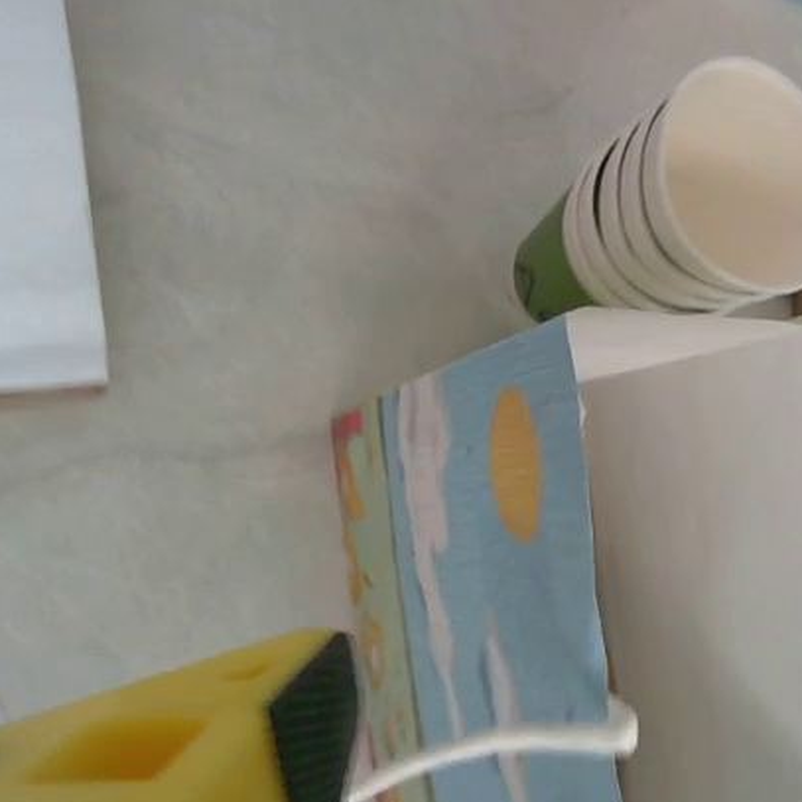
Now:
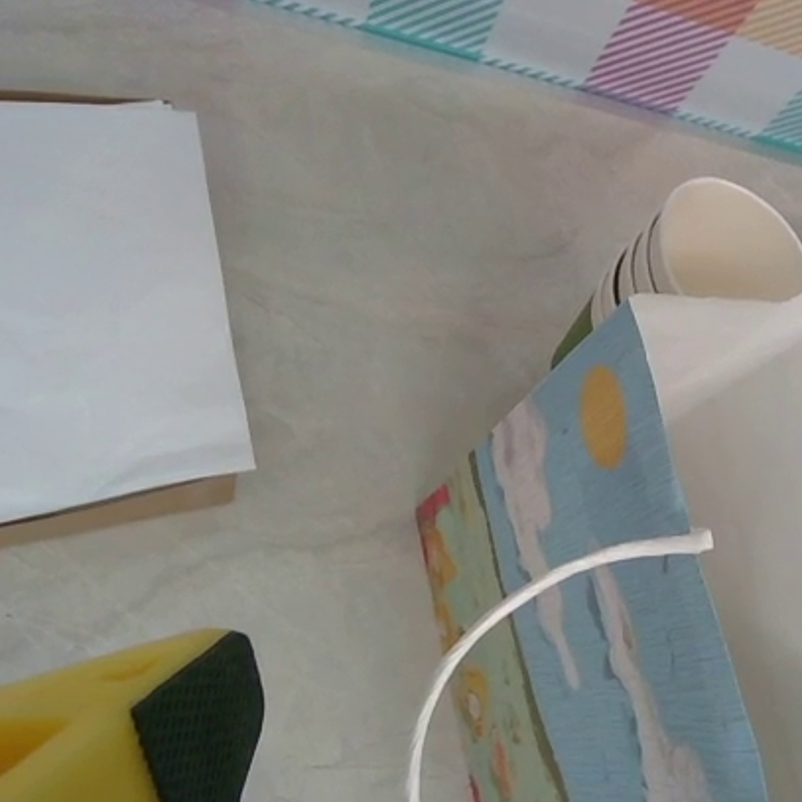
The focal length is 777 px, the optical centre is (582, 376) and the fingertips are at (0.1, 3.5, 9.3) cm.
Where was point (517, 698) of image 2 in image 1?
[405, 696]
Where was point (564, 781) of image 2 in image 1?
out of view
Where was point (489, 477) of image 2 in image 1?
[393, 443]
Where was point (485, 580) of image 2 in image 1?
[385, 553]
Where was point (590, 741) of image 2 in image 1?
out of view
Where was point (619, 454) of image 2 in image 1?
[529, 531]
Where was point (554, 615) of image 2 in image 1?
[444, 656]
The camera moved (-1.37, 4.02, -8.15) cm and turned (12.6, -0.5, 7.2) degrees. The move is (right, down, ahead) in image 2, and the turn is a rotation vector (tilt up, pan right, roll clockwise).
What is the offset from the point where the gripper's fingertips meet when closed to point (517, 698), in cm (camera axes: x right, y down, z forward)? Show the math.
Match in image 1: (405, 696)
Lens distortion: small
Corrected for the turn = (405, 696) rotated by (-12.6, 0.5, -7.2) degrees = (448, 942)
Parallax in y = 942 - 698 = 244 px
Pixels from centre = 942 - 376 = 566 px
Depth = (focal length * move down - pixels from centre * move ahead) / parallax = (777 * 4.02 - 566 * (-8.15)) / 244 = (3123.54 - (-4612.9)) / 244 = 7736.44 / 244 = 31.7 cm
Right of the camera = (x - centre x) * depth / focal length = (517 - 582) * 31.7 / 777 = -2.7 cm
Down from the camera = (y - centre y) * depth / focal length = (698 - 376) * 31.7 / 777 = 13.1 cm
Offset = (right, down, depth) - fingertips = (-2.7, 13.1, 31.7) - (0.1, 3.5, 9.3) = (-2.8, 9.6, 22.4) cm
Between the fingers? no
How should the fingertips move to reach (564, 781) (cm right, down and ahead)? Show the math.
Match in image 1: out of view, so can't triangulate
Depth by eye: about 28.3 cm
Right of the camera: about -0.6 cm
Down from the camera: about 14.9 cm
Offset = (right, down, depth) - fingertips = (-0.6, 14.9, 28.3) - (0.1, 3.5, 9.3) = (-0.7, 11.4, 19.0) cm
Between the fingers? no
